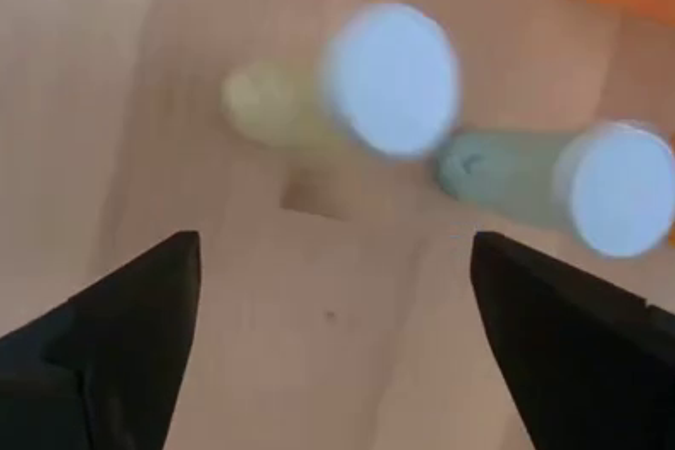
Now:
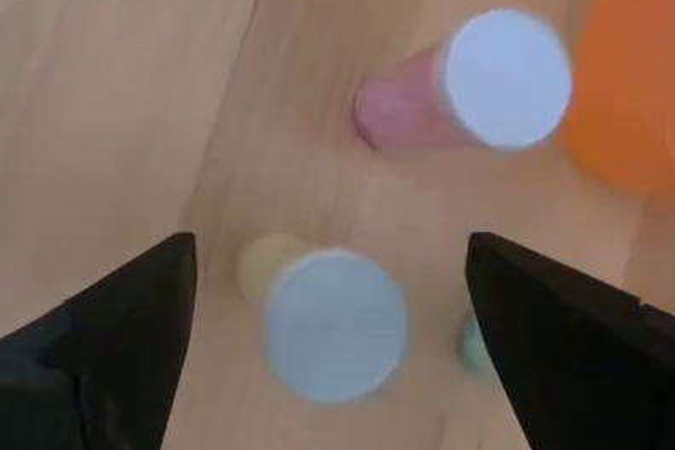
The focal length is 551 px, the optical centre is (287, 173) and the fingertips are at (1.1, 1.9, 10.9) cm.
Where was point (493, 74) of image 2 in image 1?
out of view
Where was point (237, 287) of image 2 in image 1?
[228, 127]
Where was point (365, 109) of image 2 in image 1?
out of view
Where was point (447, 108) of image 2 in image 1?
out of view
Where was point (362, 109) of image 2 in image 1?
out of view
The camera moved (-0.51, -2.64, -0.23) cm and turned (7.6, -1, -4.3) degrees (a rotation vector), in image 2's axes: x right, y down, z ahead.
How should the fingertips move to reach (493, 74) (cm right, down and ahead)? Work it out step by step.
In image 1: out of view, so can't triangulate
Depth by eye ≈ 10.2 cm
Right of the camera = (x - centre x) * depth / focal length = (493 - 287) * 10.2 / 551 = 3.8 cm
Down from the camera = (y - centre y) * depth / focal length = (74 - 173) * 10.2 / 551 = -1.8 cm
Offset = (right, down, depth) - fingertips = (3.8, -1.8, 10.2) - (1.1, 1.9, 10.9) = (2.7, -3.7, -0.7) cm
Is that point where the fingertips would close? no
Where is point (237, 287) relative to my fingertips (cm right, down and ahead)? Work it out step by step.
In image 1: (228, 127)
Lens distortion: small
With the camera's turn undone = (228, 127) rotated by (-7.6, 1, 4.3) degrees = (239, 196)
Parallax in y = 196 - 287 = -91 px
Pixels from centre = 196 - 173 = 23 px
Depth = (focal length * move down - pixels from centre * move ahead) / parallax = (551 * (-2.64) - 23 * (-0.23)) / (-91) = (-1454.64 - (-5.29)) / (-91) = -1449.35 / (-91) = 15.9 cm
Right of the camera = (x - centre x) * depth / focal length = (237 - 287) * 15.9 / 551 = -1.4 cm
Down from the camera = (y - centre y) * depth / focal length = (287 - 173) * 15.9 / 551 = 3.3 cm
Offset = (right, down, depth) - fingertips = (-1.4, 3.3, 15.9) - (1.1, 1.9, 10.9) = (-2.5, 1.4, 5.0) cm
Is that point where the fingertips would close? no
